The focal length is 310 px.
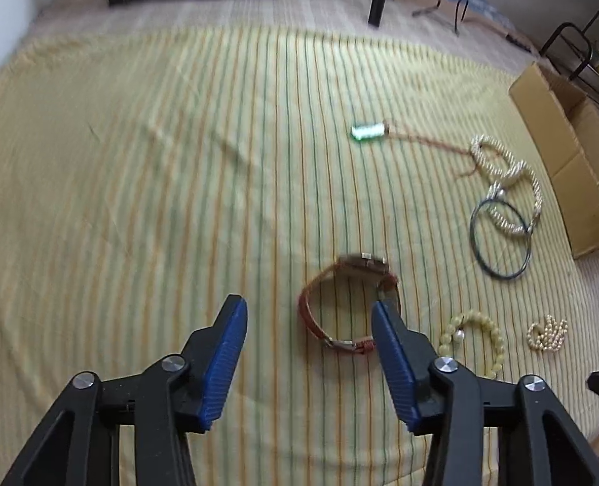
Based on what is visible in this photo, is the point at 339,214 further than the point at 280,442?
Yes

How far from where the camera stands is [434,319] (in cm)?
19.1

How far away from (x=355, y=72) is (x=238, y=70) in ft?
0.364

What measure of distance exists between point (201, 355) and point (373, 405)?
128mm

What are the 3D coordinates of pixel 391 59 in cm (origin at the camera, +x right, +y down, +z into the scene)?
(10.0, -19.7, 28.5)

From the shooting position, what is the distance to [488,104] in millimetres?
295

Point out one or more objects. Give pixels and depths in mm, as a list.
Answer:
- red-brown strap watch (313, 325): 165 mm
- striped yellow cloth (102, 208): 174 mm

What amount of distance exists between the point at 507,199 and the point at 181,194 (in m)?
0.274

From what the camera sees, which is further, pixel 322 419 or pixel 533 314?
pixel 533 314

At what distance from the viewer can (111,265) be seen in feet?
0.539

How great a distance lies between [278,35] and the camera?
26.6cm

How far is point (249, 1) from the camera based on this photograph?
0.292 metres

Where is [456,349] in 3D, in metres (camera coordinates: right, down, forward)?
(0.107, 0.075, 0.187)

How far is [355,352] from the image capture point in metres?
0.170

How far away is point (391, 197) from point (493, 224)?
10.1 centimetres

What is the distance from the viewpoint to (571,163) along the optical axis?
0.233 m

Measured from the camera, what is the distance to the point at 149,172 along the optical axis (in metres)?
0.189

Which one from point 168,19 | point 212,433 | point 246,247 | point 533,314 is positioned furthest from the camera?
point 168,19
